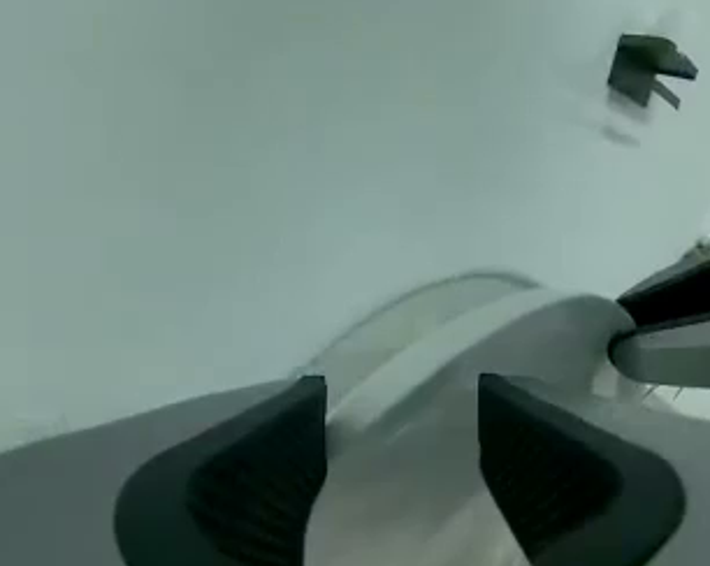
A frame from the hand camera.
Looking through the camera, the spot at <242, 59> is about 29 cm away.
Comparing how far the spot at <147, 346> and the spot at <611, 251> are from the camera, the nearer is the spot at <147, 346>.
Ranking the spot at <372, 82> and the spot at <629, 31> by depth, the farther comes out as the spot at <629, 31>.
